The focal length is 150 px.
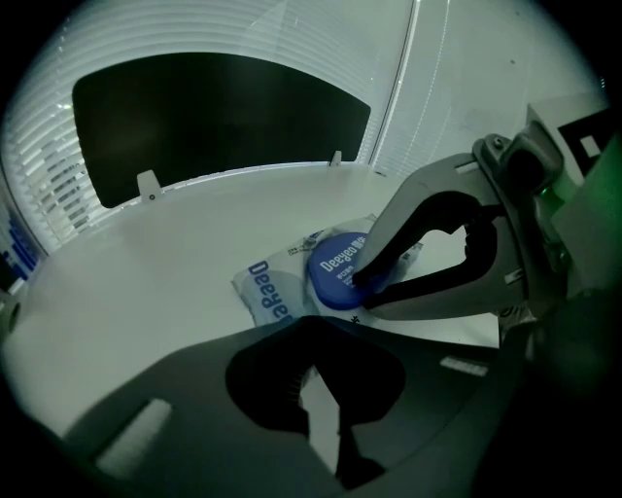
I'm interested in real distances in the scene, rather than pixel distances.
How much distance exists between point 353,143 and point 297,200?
0.422 m

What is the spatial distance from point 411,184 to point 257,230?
167mm

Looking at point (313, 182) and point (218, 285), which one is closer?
point (218, 285)

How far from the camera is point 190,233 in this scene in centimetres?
15.2

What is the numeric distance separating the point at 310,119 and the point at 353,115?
7.42 inches

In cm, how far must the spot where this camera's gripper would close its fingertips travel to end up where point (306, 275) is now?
3.5

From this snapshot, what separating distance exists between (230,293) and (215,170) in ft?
0.912

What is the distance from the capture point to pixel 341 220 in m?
0.230

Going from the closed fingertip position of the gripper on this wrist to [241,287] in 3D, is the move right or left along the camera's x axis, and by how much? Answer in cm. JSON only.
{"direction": "left", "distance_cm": 6.6}

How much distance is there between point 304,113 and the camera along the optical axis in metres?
0.291

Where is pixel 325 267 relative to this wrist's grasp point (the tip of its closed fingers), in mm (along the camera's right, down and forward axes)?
(5, -34, 21)

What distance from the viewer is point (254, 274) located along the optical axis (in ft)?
0.405

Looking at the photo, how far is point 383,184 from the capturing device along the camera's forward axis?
444 millimetres

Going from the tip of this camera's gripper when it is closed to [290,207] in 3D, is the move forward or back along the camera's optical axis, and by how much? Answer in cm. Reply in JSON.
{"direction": "forward", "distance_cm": 12.0}

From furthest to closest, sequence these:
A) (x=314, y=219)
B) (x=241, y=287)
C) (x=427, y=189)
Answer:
1. (x=314, y=219)
2. (x=241, y=287)
3. (x=427, y=189)

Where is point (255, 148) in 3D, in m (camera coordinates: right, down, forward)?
(-0.125, -0.221, 0.283)

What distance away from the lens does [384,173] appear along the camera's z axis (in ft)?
1.907

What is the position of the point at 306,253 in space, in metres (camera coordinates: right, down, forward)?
(-0.004, 0.007, 0.140)

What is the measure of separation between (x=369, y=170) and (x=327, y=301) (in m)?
0.604

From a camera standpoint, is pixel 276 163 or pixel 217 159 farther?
pixel 276 163

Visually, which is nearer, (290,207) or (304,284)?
(304,284)

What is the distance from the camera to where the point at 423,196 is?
70mm

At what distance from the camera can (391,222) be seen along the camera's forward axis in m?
0.084

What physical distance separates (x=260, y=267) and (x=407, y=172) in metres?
0.817

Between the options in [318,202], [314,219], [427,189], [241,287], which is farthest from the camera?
[318,202]

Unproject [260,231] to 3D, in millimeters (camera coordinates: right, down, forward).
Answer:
(-63, -19, 179)

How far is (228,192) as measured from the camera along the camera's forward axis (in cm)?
23.7
